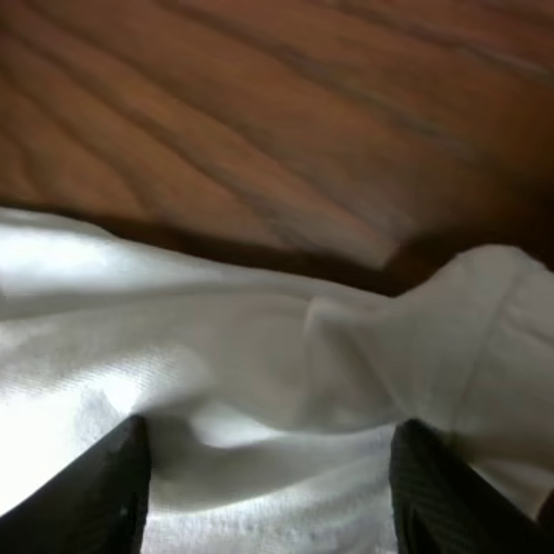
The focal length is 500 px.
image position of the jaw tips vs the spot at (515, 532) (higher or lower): higher
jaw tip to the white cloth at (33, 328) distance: 7.3 centimetres
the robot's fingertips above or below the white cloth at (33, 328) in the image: below
